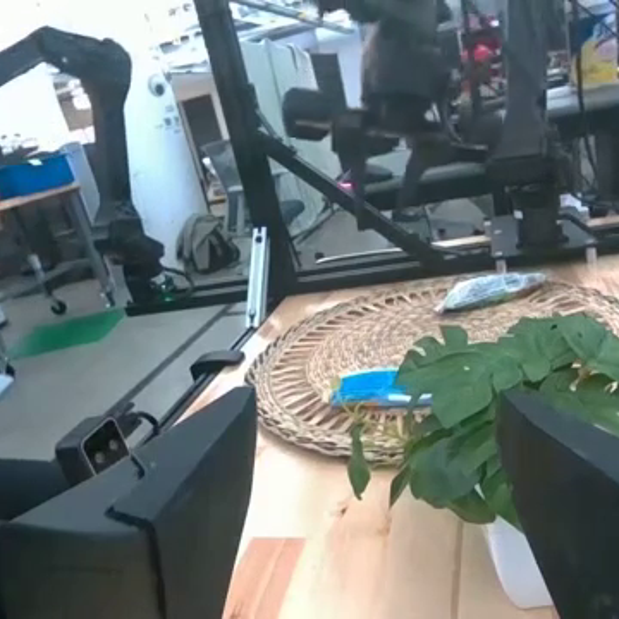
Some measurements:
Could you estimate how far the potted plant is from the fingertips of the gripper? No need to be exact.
approximately 15 cm
